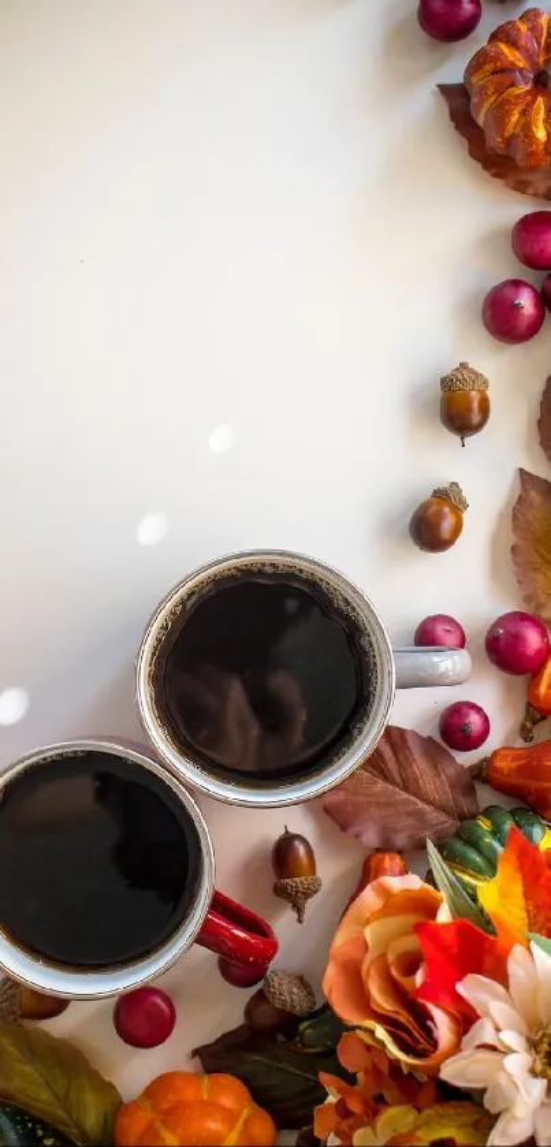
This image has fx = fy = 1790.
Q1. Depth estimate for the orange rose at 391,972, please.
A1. 0.541m, roughly.

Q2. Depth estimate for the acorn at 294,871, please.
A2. 0.639m, roughly.

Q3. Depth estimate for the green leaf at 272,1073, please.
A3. 0.631m, roughly.

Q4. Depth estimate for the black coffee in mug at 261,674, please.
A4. 0.615m, roughly.

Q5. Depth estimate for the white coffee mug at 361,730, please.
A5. 0.606m, roughly.

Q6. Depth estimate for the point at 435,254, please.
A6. 0.663m, roughly.

